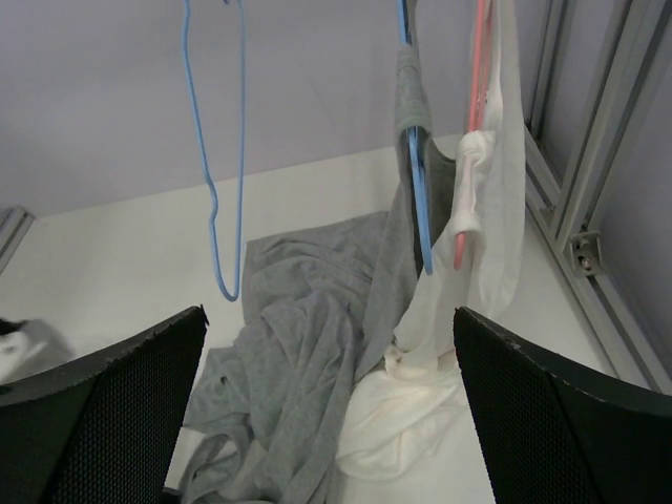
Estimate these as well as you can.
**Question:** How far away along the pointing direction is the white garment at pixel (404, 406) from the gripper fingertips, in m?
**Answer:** 0.078m from the fingertips.

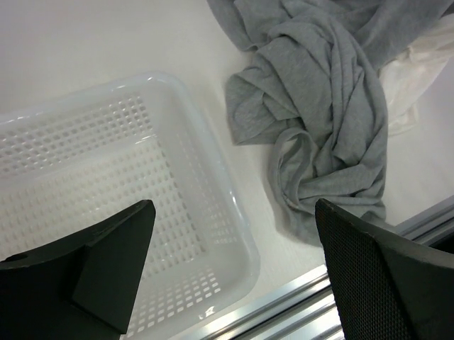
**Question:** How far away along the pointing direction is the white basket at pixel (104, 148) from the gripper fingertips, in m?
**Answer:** 0.181m from the fingertips.

